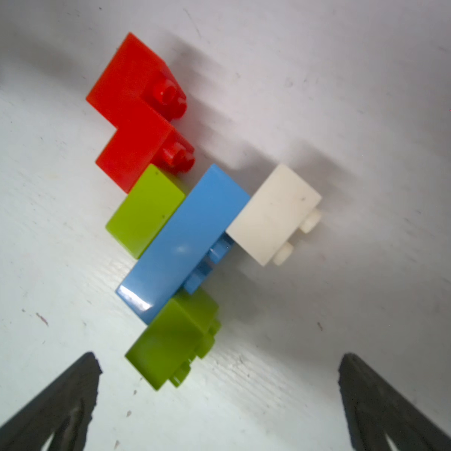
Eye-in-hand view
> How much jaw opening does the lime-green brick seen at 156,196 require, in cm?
1.9
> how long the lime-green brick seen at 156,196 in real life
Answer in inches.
1.4
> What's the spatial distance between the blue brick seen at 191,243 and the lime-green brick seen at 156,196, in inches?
0.9
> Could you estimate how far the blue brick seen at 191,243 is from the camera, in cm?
10.0
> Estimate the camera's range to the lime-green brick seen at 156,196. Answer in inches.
4.1
